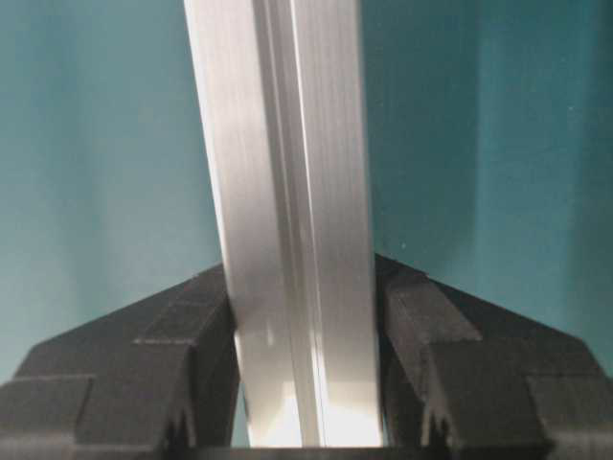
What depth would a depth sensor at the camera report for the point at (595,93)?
24.2 centimetres, roughly.
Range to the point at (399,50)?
About 24.0 centimetres from the camera.
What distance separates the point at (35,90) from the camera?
About 24.7 centimetres.
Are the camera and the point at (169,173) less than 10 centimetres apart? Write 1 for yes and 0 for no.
0
